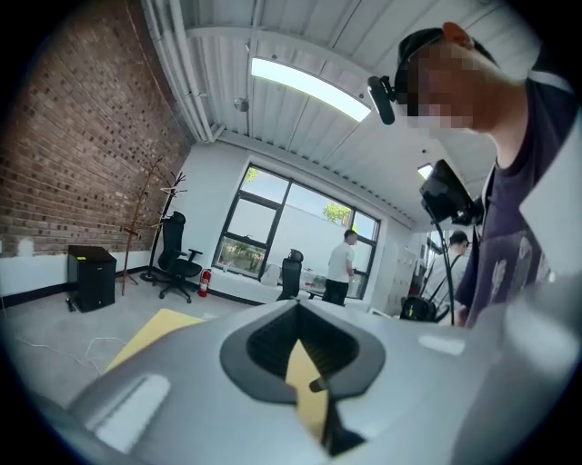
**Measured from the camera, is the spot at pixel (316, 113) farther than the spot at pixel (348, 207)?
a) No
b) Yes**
a

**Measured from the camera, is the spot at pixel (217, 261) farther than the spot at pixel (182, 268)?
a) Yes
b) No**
a

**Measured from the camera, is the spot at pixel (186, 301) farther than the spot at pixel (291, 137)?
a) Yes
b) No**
b

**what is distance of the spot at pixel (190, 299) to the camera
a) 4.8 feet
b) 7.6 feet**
a

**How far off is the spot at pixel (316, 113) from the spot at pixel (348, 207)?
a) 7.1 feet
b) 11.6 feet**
a

